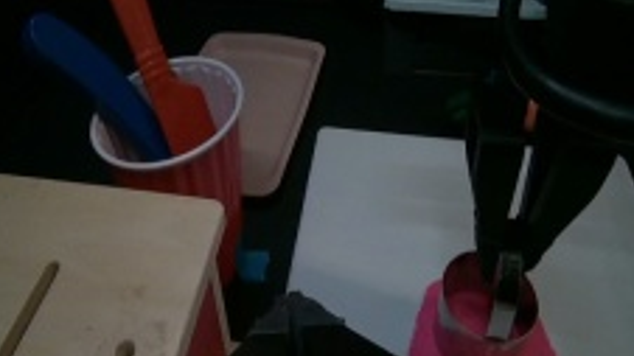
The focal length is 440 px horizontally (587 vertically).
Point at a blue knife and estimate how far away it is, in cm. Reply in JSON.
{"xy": [77, 68], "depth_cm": 25.7}
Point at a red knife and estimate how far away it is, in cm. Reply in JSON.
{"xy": [124, 1], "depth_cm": 27.5}
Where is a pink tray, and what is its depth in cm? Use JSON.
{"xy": [273, 96], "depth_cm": 45.4}
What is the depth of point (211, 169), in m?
0.26
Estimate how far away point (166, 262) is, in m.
0.20
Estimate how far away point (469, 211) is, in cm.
34.3
